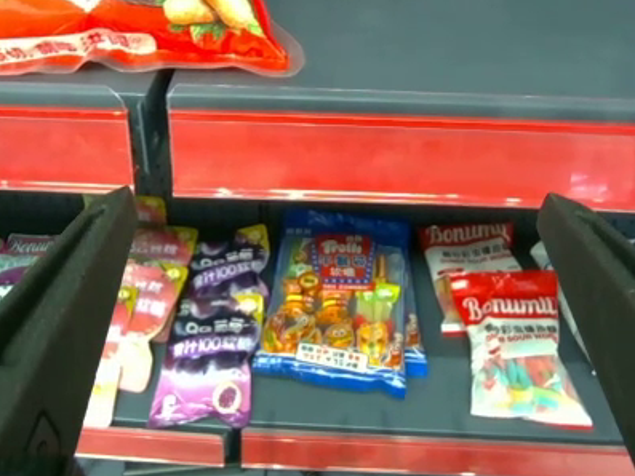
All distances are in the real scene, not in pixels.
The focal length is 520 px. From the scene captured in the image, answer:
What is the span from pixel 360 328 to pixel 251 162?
0.892 ft

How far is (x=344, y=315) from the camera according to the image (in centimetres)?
48.7

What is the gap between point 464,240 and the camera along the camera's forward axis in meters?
0.561

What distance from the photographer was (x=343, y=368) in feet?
1.495

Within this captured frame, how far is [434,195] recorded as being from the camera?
251 mm

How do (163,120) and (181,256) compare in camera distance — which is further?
(181,256)

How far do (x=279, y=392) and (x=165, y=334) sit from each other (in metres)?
0.119

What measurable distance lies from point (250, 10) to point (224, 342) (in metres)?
0.310

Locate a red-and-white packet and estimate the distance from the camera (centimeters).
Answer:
[512, 341], 47.6 centimeters

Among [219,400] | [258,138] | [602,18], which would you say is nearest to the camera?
[258,138]

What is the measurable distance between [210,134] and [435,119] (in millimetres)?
103

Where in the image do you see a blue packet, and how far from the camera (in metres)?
(341, 302), 0.495 metres

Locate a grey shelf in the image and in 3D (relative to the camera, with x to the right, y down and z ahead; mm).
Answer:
(463, 31), at (79, -113, 286)

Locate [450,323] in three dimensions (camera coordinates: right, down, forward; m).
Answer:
(0.124, 0.080, 0.495)

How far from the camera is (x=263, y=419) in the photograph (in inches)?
17.38

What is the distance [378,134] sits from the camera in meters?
0.239

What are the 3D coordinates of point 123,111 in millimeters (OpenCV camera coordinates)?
(-90, -59, 239)

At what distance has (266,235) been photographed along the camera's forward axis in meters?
0.556

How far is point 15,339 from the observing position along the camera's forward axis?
0.273 ft

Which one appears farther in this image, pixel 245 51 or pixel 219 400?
pixel 219 400
